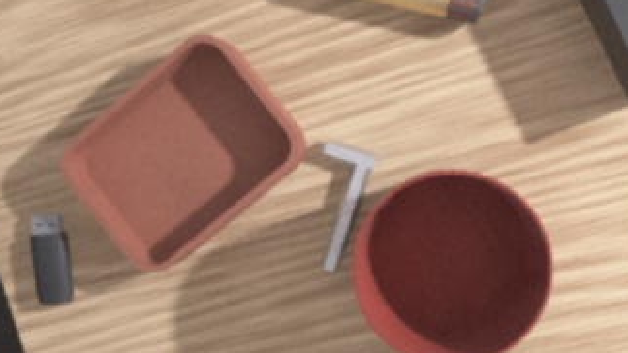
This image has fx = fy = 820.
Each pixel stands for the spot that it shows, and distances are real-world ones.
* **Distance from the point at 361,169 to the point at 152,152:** 10.0 centimetres
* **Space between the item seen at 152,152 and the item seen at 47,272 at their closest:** 2.0 centimetres
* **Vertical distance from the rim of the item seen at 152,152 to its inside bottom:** 2.0 centimetres
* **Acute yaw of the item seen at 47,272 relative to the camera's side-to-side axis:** 86°
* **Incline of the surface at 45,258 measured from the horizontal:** 2°
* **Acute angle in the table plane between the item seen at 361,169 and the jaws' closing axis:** 72°
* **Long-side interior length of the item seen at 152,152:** 9.0 centimetres
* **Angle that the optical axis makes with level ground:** 82°
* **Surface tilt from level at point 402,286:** 0°
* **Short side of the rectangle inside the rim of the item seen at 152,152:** 6.5 centimetres
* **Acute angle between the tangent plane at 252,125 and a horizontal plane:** 0°
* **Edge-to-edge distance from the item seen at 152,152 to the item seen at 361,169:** 0.9 centimetres
